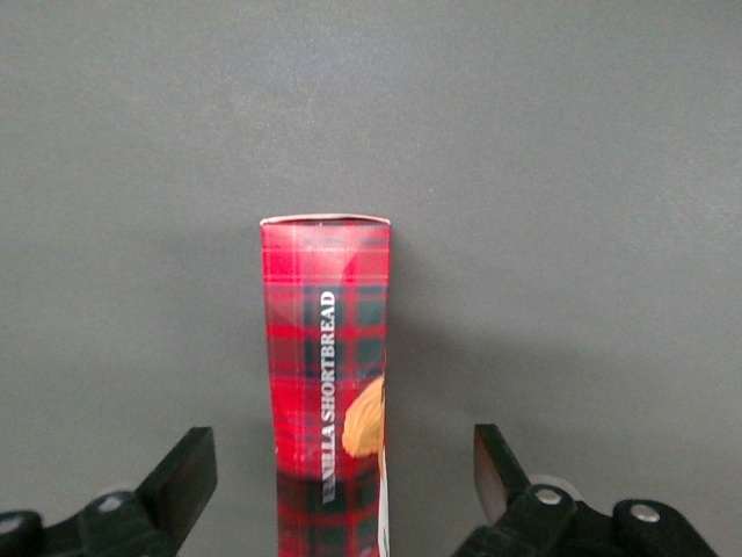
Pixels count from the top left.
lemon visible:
Nope
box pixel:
(327, 348)
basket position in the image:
Basket not found
